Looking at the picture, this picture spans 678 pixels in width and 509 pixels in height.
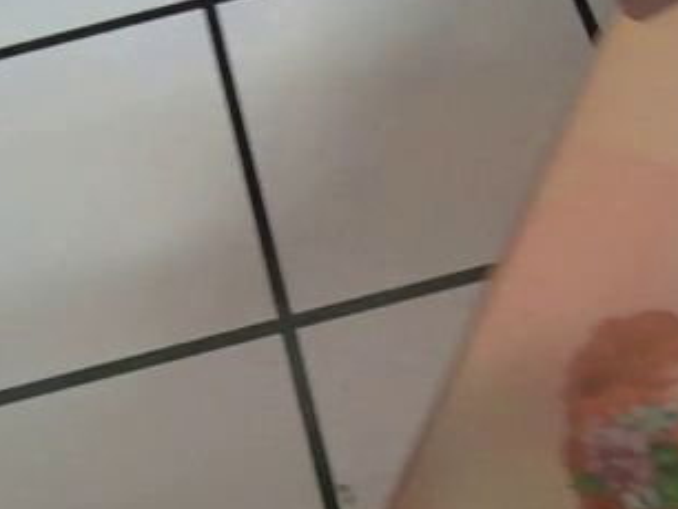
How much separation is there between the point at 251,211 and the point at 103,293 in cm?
4.3

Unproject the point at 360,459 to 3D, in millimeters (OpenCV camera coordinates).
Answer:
(5, 48, 202)

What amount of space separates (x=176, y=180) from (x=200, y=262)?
2.5 cm

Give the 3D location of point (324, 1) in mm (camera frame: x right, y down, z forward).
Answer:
(-4, -71, 251)

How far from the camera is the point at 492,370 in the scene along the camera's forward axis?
12.1cm

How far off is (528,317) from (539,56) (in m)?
0.134

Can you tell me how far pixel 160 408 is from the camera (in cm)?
21.0

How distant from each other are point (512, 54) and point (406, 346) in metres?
0.087

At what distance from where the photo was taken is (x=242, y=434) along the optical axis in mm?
206

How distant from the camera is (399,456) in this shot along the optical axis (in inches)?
7.93

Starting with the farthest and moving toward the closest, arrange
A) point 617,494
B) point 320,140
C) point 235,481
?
point 320,140 → point 235,481 → point 617,494

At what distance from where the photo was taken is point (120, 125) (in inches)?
9.47

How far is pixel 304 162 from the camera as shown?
0.232 m

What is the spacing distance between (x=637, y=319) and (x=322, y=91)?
0.449ft

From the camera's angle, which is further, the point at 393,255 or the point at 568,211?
the point at 393,255

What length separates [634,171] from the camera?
13.1cm

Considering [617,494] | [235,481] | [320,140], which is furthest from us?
[320,140]

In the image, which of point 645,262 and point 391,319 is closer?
point 645,262

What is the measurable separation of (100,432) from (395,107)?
11.3 centimetres

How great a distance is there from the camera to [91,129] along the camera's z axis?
24.0 cm

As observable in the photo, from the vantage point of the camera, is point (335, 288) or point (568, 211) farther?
point (335, 288)

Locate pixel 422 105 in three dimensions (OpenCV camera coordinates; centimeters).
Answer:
(2.2, -4.0, 23.6)

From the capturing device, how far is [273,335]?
0.215 metres
